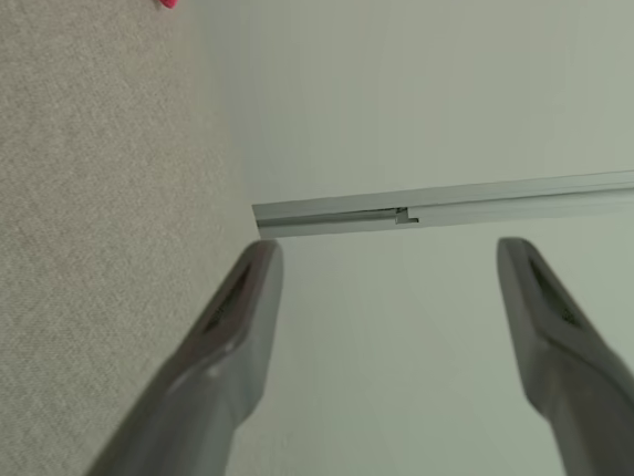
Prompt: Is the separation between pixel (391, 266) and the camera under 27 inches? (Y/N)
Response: N

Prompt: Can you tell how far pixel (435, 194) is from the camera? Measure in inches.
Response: The estimated depth of pixel (435, 194) from the camera is 30.6 inches.

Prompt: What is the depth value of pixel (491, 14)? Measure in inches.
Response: In camera coordinates, pixel (491, 14) has a depth of 24.7 inches.

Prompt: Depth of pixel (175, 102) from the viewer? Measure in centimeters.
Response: Seen from the camera, pixel (175, 102) lies at a depth of 33.3 centimeters.

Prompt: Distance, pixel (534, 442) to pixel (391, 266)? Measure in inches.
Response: Going straight from pixel (534, 442) to pixel (391, 266) covers 20.0 inches.

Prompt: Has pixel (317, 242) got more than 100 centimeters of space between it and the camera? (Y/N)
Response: N

